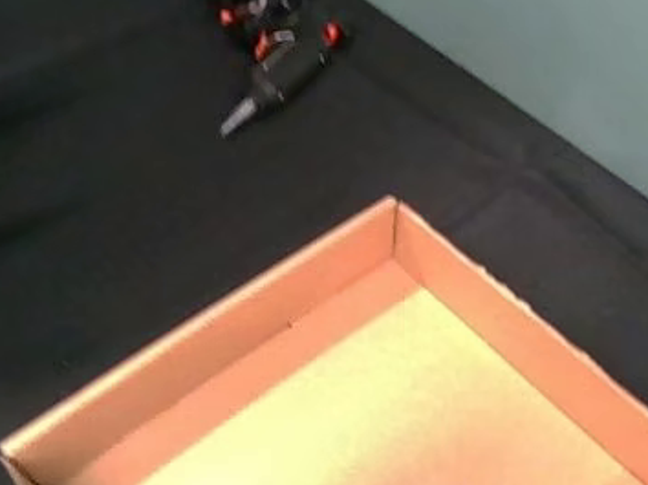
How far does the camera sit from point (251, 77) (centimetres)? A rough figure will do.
It's 43 centimetres away.
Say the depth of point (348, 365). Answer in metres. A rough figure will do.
Approximately 0.33 metres.
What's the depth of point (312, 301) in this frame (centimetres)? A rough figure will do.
Around 34 centimetres.
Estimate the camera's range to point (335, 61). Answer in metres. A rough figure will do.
About 0.47 metres.
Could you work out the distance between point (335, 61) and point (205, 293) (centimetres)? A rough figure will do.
Looks like 19 centimetres.
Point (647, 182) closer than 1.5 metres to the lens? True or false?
True
